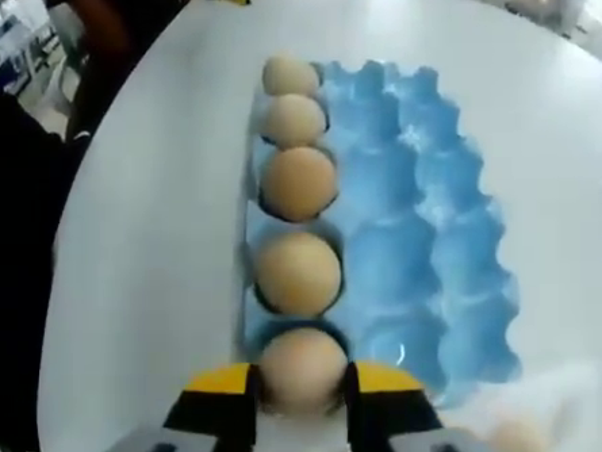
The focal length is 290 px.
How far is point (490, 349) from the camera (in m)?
0.12
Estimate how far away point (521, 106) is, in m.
0.22
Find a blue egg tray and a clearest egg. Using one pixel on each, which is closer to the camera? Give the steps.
Blue egg tray: at (426, 306), depth ≈ 12.2 cm
Clearest egg: at (294, 123), depth ≈ 14.9 cm
Compare the depths: 12.2 < 14.9
Answer: blue egg tray
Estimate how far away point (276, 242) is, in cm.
12.7
